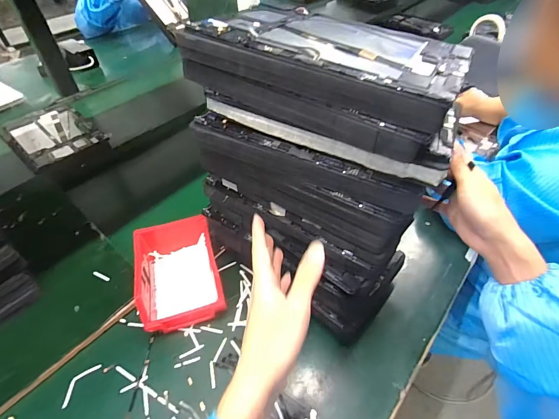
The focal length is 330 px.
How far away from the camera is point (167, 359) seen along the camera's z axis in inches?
17.73

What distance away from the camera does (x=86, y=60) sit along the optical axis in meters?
1.043

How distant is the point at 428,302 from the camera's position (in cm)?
49.3

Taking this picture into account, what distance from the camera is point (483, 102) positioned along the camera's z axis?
698mm

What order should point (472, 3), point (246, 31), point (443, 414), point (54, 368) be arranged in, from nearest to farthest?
1. point (246, 31)
2. point (54, 368)
3. point (443, 414)
4. point (472, 3)

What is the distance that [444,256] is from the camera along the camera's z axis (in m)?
0.543

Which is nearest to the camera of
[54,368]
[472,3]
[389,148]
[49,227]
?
[389,148]

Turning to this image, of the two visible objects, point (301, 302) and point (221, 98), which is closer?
point (301, 302)

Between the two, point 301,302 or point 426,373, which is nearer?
point 301,302

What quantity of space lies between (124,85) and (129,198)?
394 mm

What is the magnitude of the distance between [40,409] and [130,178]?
838 mm

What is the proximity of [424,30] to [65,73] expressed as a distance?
1252mm

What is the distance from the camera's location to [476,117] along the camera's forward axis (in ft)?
2.390

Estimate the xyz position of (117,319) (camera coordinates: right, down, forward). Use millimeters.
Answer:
(-226, 154, 488)

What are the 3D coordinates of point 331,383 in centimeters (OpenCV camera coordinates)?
(6.6, 21.8, 42.5)

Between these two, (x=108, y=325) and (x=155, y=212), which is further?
(x=155, y=212)

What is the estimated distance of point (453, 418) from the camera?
39.41 inches

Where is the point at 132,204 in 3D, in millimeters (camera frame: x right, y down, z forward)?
(-506, -21, 1183)

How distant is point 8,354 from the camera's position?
0.458 metres

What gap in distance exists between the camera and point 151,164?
3.797 feet

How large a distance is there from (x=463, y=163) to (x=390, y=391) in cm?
29.2

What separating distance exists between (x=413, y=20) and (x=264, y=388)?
1.571 m

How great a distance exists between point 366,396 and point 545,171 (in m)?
0.378
